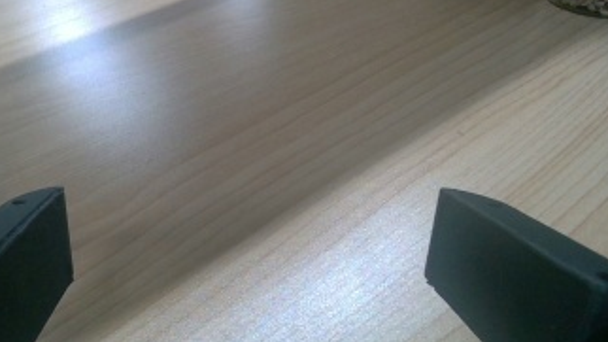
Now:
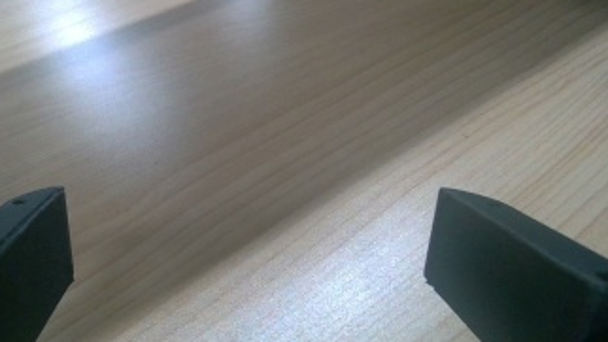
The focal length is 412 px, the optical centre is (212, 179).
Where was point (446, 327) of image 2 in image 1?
[441, 325]
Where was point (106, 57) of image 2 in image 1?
[101, 54]
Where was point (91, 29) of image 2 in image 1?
[86, 25]
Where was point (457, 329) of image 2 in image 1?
[452, 327]
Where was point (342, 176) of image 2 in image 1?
[337, 173]
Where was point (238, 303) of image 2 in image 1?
[233, 300]
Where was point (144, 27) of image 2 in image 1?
[139, 24]
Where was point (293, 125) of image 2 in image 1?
[288, 122]
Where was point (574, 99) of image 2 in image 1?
[569, 96]
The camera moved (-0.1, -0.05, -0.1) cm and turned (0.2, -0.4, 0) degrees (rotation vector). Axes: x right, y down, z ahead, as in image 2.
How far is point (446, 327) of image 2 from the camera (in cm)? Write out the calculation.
Match in image 1: (441, 325)
Lens distortion: small
With the camera's turn undone = (441, 325) rotated by (-0.2, 0.4, 0) degrees = (445, 327)
Parallax in x = 445 − 446 = -1 px, too small to triangulate
Depth ≈ 12.7 cm
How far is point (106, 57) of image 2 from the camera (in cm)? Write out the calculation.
Match in image 1: (101, 54)
Lens distortion: small
With the camera's turn undone = (101, 54) rotated by (-0.2, 0.4, 0) degrees = (104, 56)
Parallax in x = 104 − 106 = -2 px, too small to triangulate
Depth ≈ 27.8 cm
